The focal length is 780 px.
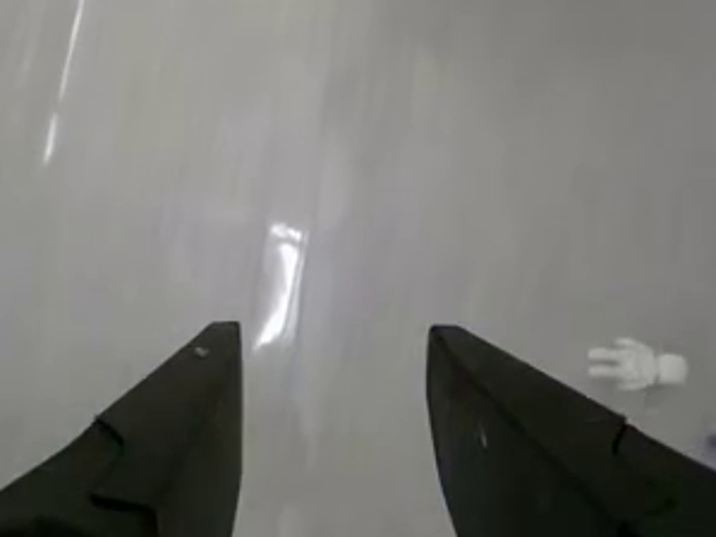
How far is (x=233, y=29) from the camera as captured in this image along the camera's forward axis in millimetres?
280

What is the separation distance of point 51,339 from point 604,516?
0.717 ft

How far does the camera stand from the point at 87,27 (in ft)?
0.870

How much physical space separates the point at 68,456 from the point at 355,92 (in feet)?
0.783

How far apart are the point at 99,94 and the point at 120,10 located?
33 mm

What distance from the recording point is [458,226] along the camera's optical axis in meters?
0.293

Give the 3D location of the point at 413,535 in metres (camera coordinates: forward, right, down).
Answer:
(0.271, 0.017, 0.090)

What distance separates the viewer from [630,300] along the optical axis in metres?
0.307

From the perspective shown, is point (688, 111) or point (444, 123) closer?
point (444, 123)

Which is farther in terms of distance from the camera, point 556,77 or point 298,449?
point 556,77

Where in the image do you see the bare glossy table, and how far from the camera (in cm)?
(211, 70), 27.5 cm

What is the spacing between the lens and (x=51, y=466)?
0.065 meters

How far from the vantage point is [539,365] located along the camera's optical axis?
29.3cm

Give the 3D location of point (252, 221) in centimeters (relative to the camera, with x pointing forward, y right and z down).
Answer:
(27.1, -3.8, -1.7)

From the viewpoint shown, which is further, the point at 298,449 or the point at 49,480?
the point at 298,449

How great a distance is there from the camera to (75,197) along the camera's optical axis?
0.256 metres

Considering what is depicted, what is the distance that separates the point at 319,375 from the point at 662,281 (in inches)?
5.49

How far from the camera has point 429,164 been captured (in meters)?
0.293
